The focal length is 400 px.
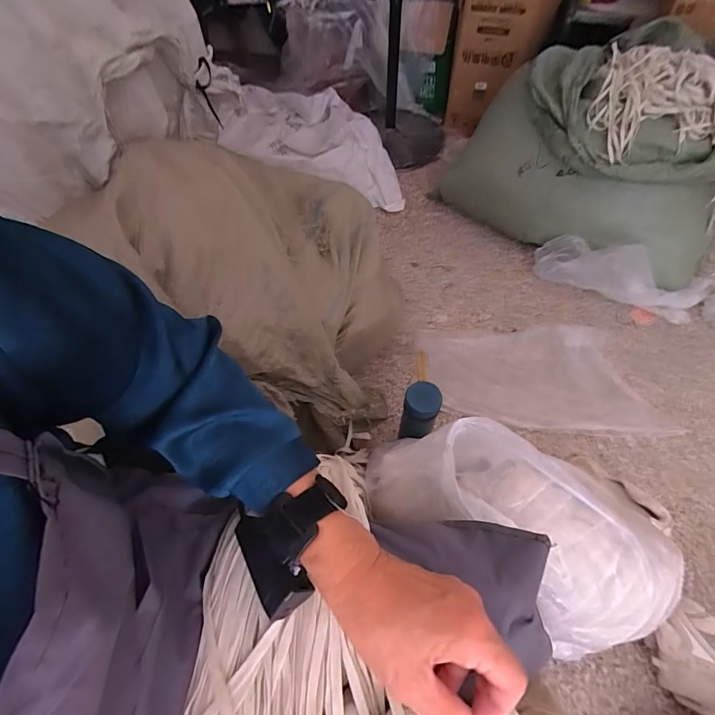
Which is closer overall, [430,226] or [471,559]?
[471,559]

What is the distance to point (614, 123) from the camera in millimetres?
861

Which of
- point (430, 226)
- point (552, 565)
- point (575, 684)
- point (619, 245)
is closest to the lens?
point (552, 565)

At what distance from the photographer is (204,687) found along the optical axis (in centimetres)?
27.1

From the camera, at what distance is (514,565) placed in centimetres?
31.8

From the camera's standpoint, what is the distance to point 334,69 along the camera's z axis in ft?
4.35

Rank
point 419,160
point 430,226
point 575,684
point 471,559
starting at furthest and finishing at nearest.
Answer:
point 419,160, point 430,226, point 575,684, point 471,559

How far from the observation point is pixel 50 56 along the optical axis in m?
0.61

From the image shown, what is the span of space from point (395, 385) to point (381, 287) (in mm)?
273

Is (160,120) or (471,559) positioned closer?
(471,559)

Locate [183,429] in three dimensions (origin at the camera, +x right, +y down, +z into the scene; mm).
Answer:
(-118, 48, 275)

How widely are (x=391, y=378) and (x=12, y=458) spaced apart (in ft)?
2.69

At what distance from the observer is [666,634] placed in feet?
2.03

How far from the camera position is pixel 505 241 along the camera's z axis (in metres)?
1.13

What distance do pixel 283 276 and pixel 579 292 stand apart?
0.81 meters

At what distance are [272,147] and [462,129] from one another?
665 mm

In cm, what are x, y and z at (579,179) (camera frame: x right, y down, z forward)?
(50.4, -40.5, 91.9)

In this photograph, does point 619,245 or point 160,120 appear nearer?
point 160,120

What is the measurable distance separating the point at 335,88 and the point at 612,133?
985mm

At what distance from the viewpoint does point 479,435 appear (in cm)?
51.0

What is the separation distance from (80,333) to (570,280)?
1092 millimetres

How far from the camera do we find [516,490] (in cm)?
46.9

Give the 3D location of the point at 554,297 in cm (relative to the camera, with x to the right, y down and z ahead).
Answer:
(51.5, -15.7, 105.5)
